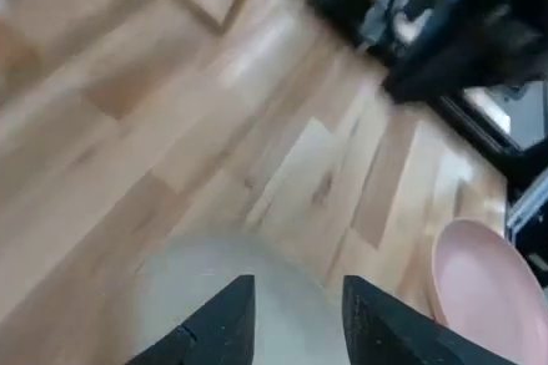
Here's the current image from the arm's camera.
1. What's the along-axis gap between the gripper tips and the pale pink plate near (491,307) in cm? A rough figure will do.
30
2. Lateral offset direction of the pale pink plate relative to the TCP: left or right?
right
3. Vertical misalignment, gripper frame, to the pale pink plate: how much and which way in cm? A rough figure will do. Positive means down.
+19
